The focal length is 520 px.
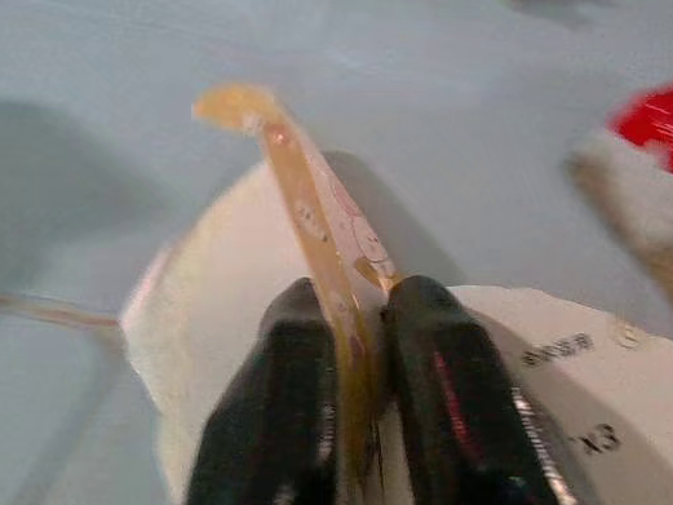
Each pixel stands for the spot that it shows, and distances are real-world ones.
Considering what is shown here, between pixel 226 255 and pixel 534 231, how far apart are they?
80 millimetres

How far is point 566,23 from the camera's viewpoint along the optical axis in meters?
0.23

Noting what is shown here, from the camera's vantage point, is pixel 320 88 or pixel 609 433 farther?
pixel 320 88

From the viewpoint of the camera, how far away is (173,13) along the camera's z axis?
0.18 metres

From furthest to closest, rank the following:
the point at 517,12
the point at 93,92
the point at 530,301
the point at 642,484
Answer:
the point at 517,12 > the point at 93,92 > the point at 530,301 > the point at 642,484

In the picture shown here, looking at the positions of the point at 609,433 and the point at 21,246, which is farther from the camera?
the point at 21,246

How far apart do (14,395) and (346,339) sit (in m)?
0.07

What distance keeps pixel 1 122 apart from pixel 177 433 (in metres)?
0.10

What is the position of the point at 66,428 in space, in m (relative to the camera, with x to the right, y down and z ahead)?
(-0.051, 0.033, 0.097)

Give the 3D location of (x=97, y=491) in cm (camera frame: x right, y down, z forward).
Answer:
(-4.3, 4.3, 9.2)

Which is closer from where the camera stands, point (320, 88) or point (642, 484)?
point (642, 484)

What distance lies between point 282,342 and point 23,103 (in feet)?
0.41

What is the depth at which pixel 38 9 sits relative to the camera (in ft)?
0.57

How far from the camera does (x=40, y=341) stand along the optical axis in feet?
0.35

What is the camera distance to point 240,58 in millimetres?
171

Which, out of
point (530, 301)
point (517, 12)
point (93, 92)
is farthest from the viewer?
point (517, 12)

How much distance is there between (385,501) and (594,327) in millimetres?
54

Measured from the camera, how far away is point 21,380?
102 millimetres

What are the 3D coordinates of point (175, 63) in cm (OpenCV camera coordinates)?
(-5.1, -5.9, 16.4)

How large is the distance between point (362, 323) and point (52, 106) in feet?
0.38

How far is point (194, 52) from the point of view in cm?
17.0

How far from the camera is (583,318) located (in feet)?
0.35

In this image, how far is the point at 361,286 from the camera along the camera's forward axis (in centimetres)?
10.4
